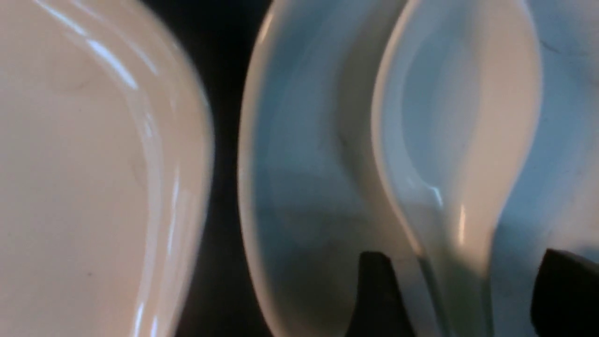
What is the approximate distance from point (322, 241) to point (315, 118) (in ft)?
0.119

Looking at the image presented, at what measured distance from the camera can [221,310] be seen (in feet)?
0.433

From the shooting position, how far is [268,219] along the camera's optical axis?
0.390 ft

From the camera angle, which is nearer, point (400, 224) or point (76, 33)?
point (76, 33)

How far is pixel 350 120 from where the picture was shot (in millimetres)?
114

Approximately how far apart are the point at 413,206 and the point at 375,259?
0.020m

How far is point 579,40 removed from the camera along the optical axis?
112 millimetres

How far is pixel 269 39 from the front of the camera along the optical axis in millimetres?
104

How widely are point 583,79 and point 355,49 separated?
0.208 ft

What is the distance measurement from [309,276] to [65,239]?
0.231 feet

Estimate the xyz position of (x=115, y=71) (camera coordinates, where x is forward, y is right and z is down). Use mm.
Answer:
(104, -47, -26)

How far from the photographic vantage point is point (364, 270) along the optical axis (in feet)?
0.344

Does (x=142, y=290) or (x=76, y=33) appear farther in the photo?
(x=142, y=290)

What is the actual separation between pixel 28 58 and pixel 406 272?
4.45 inches

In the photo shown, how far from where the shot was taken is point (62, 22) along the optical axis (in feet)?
0.325

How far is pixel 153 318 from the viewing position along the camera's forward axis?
0.420 feet

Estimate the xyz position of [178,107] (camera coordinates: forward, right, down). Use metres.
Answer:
(0.108, -0.033, -0.017)

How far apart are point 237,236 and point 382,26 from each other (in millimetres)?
69

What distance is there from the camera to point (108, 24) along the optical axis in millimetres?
100

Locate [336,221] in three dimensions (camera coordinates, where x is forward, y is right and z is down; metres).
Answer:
(0.122, 0.008, 0.013)
